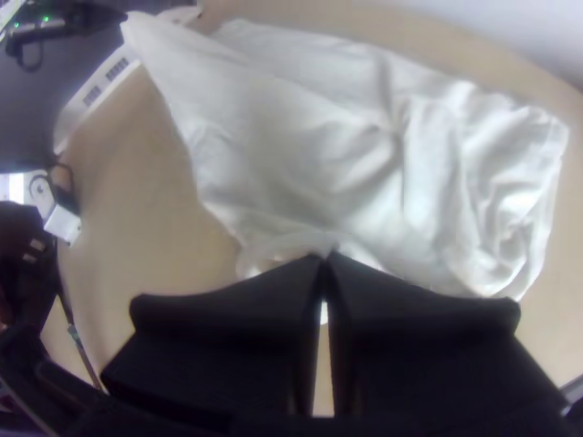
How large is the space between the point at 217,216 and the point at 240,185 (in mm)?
43

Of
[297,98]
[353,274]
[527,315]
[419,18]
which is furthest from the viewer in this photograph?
[419,18]

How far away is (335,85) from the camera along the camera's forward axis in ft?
0.982

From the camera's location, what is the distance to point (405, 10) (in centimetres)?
35.4

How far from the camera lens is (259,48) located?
36.9cm

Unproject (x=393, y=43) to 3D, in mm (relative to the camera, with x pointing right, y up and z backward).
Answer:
(143, 254, -326)

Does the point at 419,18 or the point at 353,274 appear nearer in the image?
the point at 353,274

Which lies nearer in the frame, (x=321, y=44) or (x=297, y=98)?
(x=297, y=98)

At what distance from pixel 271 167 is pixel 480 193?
7.76 inches

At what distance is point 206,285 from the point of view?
270 mm

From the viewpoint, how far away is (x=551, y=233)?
0.590 ft

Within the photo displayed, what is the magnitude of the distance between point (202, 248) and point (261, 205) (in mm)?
84

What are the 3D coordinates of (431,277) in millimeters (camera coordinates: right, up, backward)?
(115, -52, -210)

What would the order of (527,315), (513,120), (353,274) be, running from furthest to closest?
(513,120) > (527,315) > (353,274)

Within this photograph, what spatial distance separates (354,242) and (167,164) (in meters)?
0.272

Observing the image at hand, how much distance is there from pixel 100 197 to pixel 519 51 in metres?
0.802

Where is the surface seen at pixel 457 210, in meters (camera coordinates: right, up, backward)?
(0.133, 0.004, -0.196)

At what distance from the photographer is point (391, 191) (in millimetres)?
233

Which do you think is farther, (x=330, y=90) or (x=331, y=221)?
(x=330, y=90)

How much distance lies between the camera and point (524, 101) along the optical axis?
0.233 meters

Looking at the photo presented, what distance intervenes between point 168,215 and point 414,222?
10.79 inches

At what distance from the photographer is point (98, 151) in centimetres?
44.1

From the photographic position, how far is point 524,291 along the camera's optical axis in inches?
6.42
